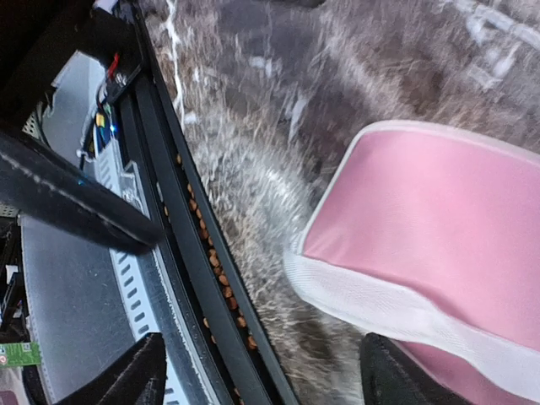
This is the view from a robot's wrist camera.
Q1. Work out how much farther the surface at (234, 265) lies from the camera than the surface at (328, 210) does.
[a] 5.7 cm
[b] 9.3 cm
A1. [a]

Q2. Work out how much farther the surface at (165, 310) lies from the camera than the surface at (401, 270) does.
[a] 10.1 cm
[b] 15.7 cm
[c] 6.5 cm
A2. [a]

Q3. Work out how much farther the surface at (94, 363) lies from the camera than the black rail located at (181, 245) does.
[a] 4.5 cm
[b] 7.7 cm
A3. [a]

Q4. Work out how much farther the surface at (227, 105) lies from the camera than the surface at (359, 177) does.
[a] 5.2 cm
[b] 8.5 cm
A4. [b]

